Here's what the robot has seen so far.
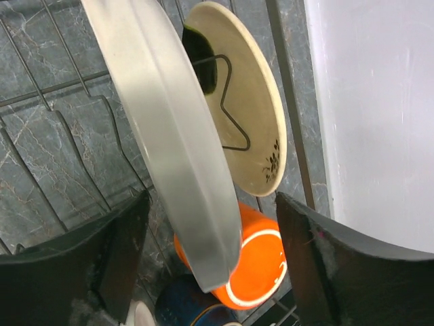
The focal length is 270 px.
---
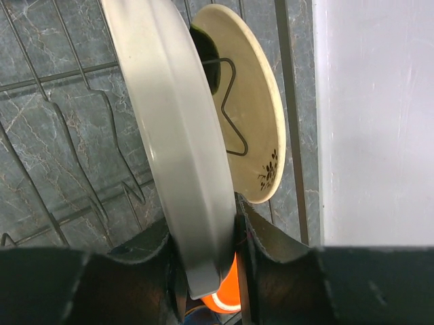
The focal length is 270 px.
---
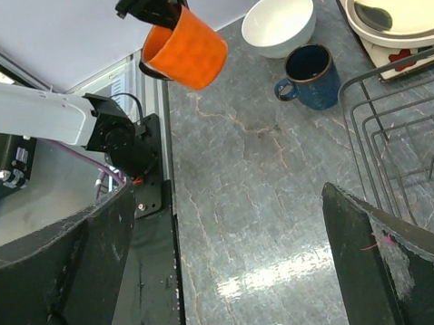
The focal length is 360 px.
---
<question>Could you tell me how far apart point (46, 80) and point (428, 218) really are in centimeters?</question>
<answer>83.0</answer>
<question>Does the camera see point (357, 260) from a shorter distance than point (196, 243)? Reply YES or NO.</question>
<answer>YES</answer>
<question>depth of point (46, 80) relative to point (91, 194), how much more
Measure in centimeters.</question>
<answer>18.5</answer>
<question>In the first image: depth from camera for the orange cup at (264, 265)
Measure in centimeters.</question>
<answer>22.9</answer>
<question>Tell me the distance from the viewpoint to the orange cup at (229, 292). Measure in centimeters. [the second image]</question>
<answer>22.2</answer>
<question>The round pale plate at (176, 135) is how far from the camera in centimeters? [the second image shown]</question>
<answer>8.5</answer>
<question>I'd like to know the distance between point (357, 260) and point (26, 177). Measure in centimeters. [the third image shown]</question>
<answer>79.1</answer>
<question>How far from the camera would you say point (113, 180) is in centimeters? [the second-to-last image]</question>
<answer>25.3</answer>
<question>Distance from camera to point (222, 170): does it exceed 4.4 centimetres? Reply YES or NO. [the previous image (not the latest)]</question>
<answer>YES</answer>
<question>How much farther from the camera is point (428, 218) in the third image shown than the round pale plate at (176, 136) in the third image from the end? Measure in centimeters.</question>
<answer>29.3</answer>
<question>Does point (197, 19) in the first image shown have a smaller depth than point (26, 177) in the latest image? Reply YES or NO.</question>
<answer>YES</answer>
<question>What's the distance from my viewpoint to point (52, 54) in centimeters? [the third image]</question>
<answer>78.7</answer>
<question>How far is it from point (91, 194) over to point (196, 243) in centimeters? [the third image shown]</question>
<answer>25.5</answer>
